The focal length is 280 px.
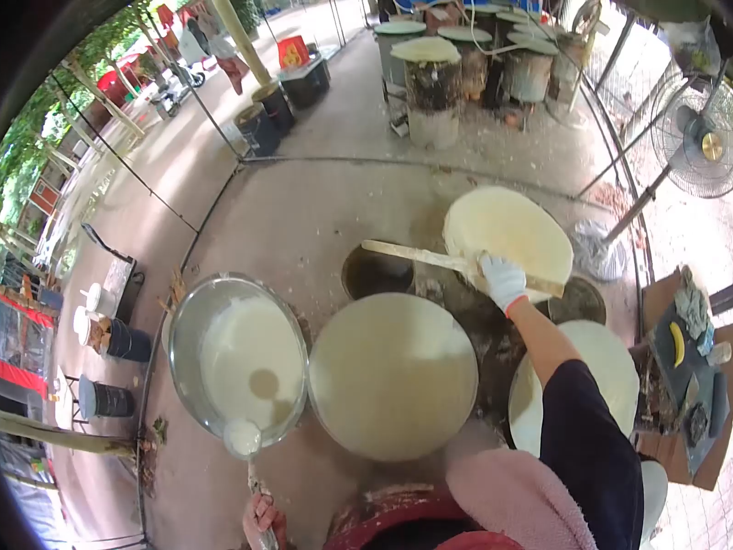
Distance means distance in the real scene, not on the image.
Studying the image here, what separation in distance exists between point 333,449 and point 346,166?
1.814 m

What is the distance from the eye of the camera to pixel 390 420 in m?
0.559

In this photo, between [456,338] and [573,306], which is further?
[573,306]

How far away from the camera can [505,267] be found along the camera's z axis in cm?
55.0

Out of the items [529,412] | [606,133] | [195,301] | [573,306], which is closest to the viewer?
[529,412]

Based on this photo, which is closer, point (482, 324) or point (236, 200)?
point (482, 324)

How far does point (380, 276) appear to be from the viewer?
1.418 metres

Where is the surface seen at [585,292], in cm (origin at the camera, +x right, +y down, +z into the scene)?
(94.0, 6.1, 94.9)

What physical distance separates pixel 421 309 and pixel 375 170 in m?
1.497

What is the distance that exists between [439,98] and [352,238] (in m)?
1.059

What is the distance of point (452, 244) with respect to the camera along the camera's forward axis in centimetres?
70.6

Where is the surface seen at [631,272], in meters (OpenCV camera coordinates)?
(1.741, -0.054, 1.249)

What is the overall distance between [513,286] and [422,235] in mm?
1133

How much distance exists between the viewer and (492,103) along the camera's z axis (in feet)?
6.465

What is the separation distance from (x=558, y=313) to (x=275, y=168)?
2.220 meters

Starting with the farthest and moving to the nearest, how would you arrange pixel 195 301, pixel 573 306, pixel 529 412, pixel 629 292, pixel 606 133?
pixel 606 133
pixel 629 292
pixel 573 306
pixel 195 301
pixel 529 412

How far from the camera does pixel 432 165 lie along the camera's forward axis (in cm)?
181.9

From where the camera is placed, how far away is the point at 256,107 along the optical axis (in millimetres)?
1869

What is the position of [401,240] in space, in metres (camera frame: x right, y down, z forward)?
(0.205, -0.209, 1.671)

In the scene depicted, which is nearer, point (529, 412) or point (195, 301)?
point (529, 412)

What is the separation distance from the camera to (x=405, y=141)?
1988mm

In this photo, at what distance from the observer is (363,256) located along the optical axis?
1369 mm

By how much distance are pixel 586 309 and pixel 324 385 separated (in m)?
1.181
